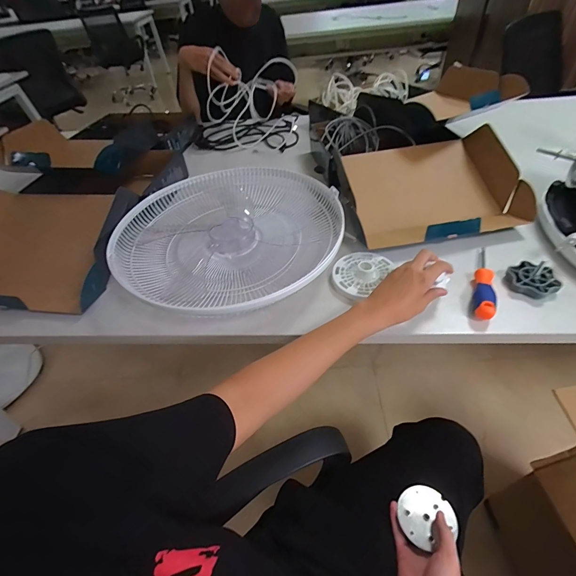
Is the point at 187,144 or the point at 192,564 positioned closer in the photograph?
the point at 192,564

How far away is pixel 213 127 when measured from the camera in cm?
121.1

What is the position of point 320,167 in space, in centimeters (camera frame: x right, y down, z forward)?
(9.4, -35.1, 93.8)

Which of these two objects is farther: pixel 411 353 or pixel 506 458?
pixel 411 353

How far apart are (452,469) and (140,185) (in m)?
1.092

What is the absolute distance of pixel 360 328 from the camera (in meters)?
0.458

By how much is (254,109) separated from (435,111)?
0.592 meters

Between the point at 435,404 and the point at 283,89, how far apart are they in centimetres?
130.6

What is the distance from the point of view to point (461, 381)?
1291mm

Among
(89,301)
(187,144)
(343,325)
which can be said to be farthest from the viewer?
(187,144)

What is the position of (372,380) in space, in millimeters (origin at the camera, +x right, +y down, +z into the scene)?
(348, 385, 1332)

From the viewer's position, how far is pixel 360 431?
1.085 meters

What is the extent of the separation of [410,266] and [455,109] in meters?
0.800

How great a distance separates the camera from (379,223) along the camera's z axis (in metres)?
0.689

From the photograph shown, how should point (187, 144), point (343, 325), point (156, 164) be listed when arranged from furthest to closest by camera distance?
point (187, 144) > point (156, 164) > point (343, 325)

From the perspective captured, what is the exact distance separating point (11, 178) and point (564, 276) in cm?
131.0

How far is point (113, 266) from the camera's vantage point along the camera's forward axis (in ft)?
1.989

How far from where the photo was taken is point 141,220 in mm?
751

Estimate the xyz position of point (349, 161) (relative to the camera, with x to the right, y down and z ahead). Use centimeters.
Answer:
(13.9, -28.6, 72.8)

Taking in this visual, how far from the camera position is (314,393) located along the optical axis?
1.150 metres

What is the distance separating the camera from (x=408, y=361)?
133.3 cm

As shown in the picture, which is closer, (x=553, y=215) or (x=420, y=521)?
(x=420, y=521)

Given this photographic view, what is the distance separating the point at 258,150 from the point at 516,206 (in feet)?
2.559
